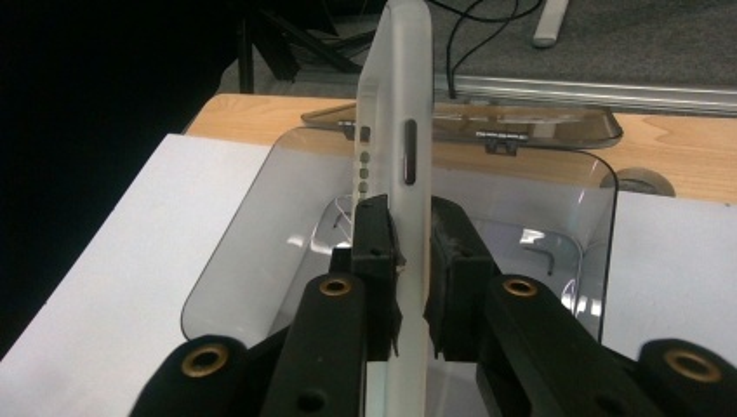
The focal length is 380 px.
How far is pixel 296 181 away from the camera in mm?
321

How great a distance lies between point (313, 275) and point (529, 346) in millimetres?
291

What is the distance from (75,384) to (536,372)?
45.1cm

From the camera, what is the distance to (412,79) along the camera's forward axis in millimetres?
86

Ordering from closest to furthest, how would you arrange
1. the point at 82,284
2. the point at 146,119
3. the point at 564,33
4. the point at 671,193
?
the point at 671,193
the point at 82,284
the point at 146,119
the point at 564,33

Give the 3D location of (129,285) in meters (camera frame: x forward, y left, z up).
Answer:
(0.396, 0.251, -0.081)

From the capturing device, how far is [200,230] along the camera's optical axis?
40.4 cm

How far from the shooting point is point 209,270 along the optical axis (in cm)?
24.9

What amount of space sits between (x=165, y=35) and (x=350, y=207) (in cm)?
108.5

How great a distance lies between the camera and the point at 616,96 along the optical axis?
0.999 meters

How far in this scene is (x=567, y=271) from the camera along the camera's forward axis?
0.895 feet

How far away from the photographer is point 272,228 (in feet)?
0.991

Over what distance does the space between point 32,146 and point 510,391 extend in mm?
1058

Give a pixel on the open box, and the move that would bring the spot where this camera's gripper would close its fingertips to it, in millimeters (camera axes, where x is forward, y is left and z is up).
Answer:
[557,261], offset (166, -132, -31)

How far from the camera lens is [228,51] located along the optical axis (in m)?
1.390

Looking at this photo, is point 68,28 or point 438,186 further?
point 68,28

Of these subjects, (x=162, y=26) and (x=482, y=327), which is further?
(x=162, y=26)

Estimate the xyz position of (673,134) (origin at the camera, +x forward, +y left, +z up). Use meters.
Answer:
(0.320, -0.262, 0.064)
